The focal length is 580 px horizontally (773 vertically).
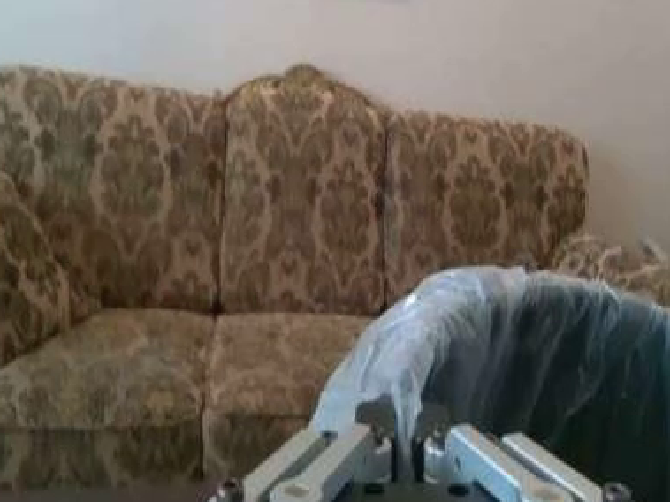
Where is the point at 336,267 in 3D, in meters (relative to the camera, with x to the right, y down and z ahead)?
(0.006, 0.038, 1.902)

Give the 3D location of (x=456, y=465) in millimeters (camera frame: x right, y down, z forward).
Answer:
(37, 48, 172)

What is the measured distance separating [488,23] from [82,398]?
1.77 m

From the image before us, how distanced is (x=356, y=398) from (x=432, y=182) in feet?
5.82

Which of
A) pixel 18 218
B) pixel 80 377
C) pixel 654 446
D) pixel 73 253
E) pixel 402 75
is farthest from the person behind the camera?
pixel 402 75

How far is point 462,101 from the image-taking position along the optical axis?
2265 mm

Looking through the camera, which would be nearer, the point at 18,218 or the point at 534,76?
the point at 18,218

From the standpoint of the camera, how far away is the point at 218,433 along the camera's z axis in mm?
1284

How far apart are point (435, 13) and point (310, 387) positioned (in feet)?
4.42

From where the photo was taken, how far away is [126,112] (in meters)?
1.81

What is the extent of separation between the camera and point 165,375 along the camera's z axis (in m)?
1.38

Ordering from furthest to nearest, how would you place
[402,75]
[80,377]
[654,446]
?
1. [402,75]
2. [80,377]
3. [654,446]

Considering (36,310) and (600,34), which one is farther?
(600,34)

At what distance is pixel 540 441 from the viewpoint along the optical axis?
0.28 m

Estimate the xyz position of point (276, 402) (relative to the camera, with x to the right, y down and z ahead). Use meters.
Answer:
(-0.131, 0.253, 1.316)

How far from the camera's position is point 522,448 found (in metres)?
0.17

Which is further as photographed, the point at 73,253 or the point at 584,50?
the point at 584,50

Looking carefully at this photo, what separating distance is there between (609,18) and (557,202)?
75.4 centimetres

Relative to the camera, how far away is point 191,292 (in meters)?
1.82

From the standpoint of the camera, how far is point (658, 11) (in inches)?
92.22

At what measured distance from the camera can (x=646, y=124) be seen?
7.874 feet

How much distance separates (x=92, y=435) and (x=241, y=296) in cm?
67.1

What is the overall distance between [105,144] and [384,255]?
0.91m
